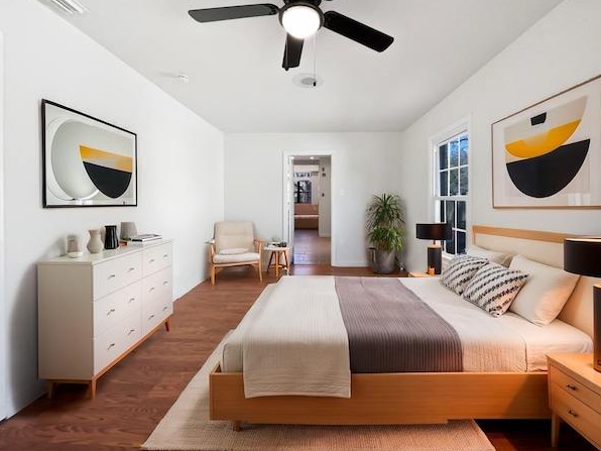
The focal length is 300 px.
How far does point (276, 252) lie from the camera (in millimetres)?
5267

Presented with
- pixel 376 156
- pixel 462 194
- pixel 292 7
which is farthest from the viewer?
pixel 376 156

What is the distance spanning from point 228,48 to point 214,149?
2.91 m

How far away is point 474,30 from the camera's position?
2.28 m

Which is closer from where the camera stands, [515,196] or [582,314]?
[582,314]

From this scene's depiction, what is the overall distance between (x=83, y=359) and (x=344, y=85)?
3.40 m

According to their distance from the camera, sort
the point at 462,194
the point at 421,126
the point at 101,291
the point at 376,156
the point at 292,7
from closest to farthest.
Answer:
the point at 292,7
the point at 101,291
the point at 462,194
the point at 421,126
the point at 376,156

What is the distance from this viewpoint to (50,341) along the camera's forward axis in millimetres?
2009

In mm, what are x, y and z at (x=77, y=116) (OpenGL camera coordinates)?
(-1696, 831, -2339)

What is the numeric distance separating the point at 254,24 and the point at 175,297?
330cm

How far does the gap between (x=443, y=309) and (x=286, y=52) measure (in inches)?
82.4

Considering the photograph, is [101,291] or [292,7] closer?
[292,7]

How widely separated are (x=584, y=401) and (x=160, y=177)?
3980 millimetres

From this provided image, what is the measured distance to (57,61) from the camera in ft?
7.20

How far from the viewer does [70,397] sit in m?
2.07

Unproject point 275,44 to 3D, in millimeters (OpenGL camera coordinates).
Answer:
(-207, 1540, -2561)

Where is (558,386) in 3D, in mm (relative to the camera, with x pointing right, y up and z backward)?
(1305, -815, -1507)

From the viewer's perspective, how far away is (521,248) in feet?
7.83

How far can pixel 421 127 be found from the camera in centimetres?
466

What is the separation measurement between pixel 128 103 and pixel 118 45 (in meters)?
0.55

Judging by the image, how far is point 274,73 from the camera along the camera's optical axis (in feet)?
10.2

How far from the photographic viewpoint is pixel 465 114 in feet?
10.7

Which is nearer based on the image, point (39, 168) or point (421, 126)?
point (39, 168)
